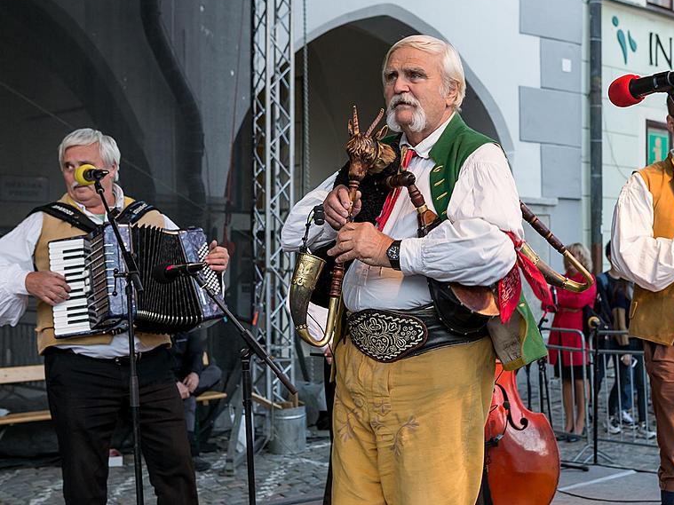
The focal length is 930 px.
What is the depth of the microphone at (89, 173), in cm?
364.6
